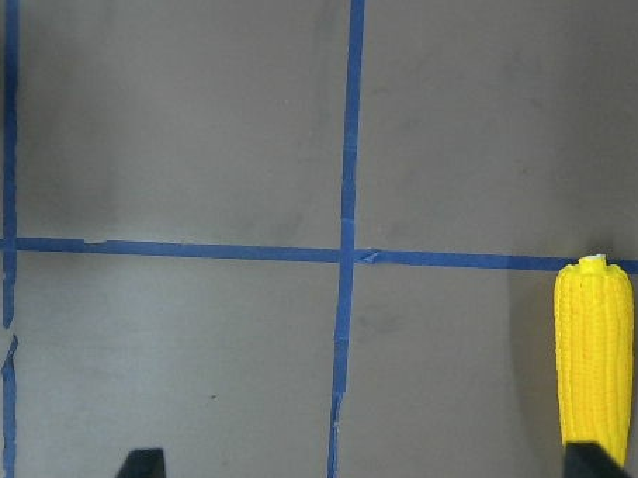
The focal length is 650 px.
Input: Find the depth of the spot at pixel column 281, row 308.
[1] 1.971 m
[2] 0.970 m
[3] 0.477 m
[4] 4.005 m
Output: [3] 0.477 m
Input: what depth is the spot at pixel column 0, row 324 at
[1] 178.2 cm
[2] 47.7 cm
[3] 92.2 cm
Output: [2] 47.7 cm
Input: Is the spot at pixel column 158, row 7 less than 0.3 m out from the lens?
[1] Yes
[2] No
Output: [2] No
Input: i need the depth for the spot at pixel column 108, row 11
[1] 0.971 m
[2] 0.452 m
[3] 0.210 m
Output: [2] 0.452 m
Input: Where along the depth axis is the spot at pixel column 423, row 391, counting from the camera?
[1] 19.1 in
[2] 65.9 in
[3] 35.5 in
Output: [1] 19.1 in
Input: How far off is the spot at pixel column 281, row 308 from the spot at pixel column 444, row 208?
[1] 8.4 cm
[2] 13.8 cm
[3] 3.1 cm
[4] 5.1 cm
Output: [2] 13.8 cm
